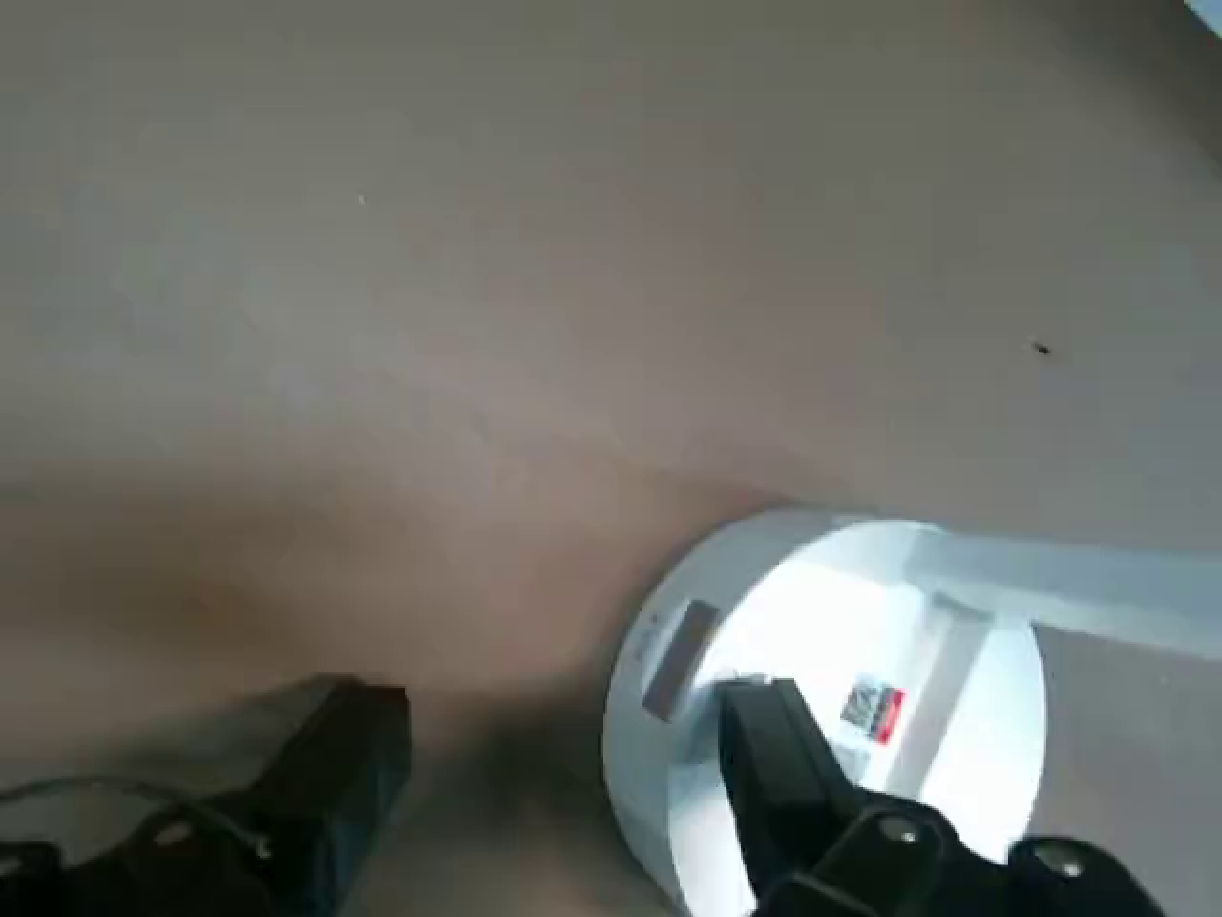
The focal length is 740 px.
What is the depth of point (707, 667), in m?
0.16
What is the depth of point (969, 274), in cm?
23.2
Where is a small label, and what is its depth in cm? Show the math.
Position in the image: (873, 709)
Edge pixels: (861, 734), (884, 682)
Size in the image = √((884 - 861)² + (734 - 682)²) = 57 px
Actual size ≈ 1.4 cm
Distance = focal length × actual size / size in the image = 740 × 1.4 / 57 = 18.2 cm
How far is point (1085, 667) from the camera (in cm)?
26.0
